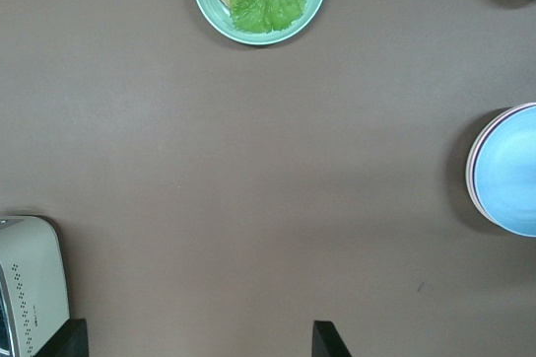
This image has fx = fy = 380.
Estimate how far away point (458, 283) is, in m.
0.644
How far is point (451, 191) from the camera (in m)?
0.619
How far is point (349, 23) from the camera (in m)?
0.579
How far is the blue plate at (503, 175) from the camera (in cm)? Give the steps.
Real size ≈ 16.8 cm
Opposite edges: (504, 118), (504, 228)
Apparent size = 228 - 118 = 110 px
Distance from the camera = focal length * real size / apparent size = 380 * 16.8 / 110 = 58.0 cm
